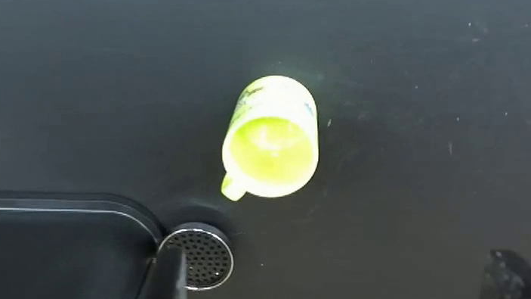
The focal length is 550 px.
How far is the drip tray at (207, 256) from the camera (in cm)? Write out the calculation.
Real span ~ 9.1 cm
Edges: (185, 223), (220, 285)
Span in pixels = sqrt((220 - 185)**2 + (285 - 223)**2) = 71 px
Distance from the camera = focal length * real span / span in pixels = 550 * 9.1 / 71 = 70.5 cm
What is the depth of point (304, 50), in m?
0.544
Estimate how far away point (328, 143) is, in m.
0.596
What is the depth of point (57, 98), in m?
0.604
